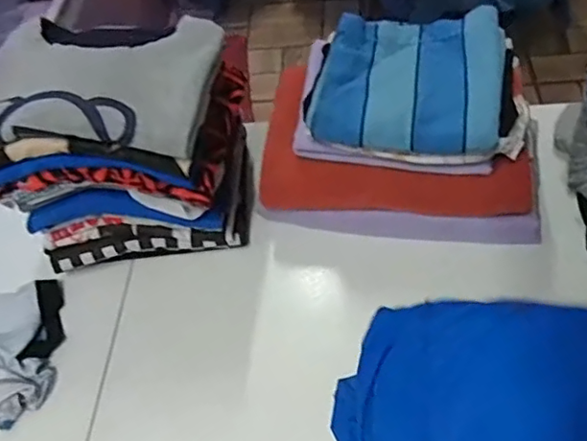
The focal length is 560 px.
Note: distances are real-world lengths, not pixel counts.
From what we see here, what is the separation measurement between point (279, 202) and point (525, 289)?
33.7cm

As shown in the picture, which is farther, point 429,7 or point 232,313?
point 429,7

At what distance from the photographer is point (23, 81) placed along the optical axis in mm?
638

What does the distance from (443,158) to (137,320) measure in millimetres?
439

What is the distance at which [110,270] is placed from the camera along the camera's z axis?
77.4 centimetres

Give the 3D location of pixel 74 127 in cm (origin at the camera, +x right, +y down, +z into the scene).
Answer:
(-21.2, -8.9, 58.5)

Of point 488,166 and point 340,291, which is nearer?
point 488,166

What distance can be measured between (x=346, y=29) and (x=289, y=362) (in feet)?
1.473

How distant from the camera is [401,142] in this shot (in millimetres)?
623

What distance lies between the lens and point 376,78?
2.169 feet

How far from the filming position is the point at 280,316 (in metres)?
0.794

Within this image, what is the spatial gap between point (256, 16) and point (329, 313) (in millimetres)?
1859

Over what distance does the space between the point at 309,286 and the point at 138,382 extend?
0.255 metres

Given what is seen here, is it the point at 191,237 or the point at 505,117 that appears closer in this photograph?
the point at 505,117

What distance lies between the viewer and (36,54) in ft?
2.187

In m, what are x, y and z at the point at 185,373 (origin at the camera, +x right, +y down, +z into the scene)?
(-0.143, 0.205, 0.759)

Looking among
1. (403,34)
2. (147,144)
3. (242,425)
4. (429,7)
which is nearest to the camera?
(147,144)

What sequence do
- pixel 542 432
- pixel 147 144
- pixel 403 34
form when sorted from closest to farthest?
pixel 542 432
pixel 147 144
pixel 403 34

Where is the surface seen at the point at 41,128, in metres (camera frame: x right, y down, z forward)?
(-0.246, -0.089, 0.595)

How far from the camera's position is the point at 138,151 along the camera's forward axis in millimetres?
607

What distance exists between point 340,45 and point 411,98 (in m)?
0.112

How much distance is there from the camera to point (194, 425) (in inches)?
29.25

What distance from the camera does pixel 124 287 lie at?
0.761m
